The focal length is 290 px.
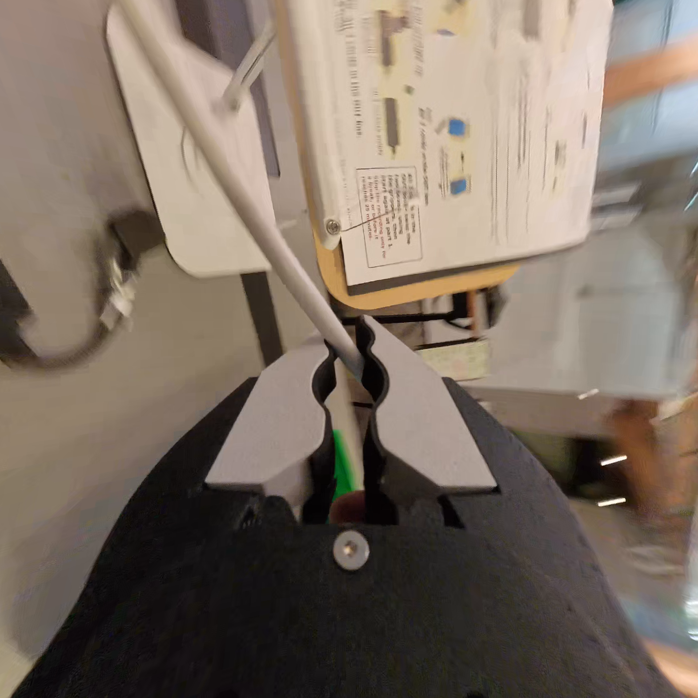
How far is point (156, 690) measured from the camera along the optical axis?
0.119ft

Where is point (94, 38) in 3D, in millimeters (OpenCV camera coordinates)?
(-213, -260, 245)

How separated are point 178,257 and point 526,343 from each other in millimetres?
4613

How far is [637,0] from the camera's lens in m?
2.398

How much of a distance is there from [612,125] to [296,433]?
409.9 centimetres

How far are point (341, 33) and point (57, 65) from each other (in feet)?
0.724

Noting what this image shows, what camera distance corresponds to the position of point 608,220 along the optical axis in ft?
10.474

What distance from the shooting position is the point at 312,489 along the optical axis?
0.073 meters

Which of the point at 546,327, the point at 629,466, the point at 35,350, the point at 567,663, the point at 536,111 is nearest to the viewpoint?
the point at 567,663

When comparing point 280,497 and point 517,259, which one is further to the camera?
point 517,259

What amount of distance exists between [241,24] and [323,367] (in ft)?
1.700

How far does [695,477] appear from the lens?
2519 millimetres

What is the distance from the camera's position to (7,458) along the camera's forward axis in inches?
8.07

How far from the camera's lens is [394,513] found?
0.292 ft

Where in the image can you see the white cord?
(264, 226)

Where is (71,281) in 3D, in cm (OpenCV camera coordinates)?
(-22.3, -5.4, 23.5)

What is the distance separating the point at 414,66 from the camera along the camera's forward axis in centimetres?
24.5

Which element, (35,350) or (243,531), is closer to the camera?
(243,531)
